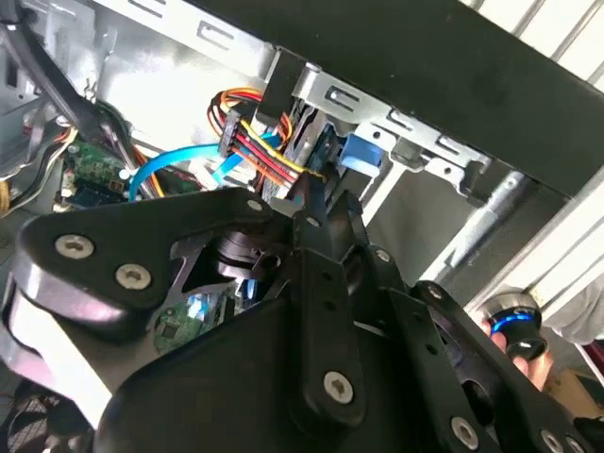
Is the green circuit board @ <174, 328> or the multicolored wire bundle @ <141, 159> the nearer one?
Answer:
multicolored wire bundle
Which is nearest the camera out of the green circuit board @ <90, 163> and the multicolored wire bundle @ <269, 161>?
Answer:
multicolored wire bundle
